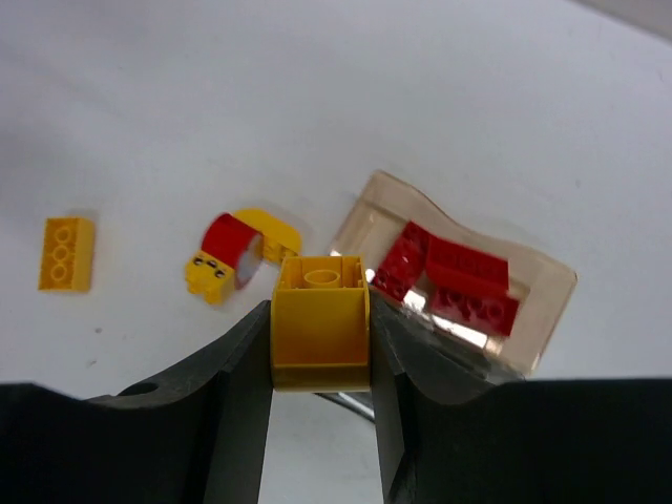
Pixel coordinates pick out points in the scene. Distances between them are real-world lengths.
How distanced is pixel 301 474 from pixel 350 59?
0.369 meters

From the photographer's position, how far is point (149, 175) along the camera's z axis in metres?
0.378

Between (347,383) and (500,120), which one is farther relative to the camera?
(500,120)

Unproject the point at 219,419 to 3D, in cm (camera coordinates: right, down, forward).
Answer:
(-2.1, 2.9, 7.3)

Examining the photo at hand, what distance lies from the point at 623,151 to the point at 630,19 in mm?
130

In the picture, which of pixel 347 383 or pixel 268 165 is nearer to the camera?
pixel 347 383

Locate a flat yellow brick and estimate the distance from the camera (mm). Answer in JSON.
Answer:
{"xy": [66, 253], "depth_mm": 347}

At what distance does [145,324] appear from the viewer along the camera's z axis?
352mm

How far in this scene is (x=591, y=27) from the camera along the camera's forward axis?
39.0 cm

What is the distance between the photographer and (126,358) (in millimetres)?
348

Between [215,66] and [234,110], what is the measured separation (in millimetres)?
52

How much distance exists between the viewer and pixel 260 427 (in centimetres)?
11.2

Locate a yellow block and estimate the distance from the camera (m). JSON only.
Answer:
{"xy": [320, 334], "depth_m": 0.132}

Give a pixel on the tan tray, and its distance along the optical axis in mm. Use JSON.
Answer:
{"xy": [555, 299], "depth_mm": 343}

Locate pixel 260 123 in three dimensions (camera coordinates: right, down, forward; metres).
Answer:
(-0.072, -0.122, 0.385)

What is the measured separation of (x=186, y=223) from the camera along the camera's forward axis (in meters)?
0.368

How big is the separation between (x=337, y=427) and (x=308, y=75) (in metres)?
0.317

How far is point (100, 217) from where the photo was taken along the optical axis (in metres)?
0.372

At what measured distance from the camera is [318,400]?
336 millimetres
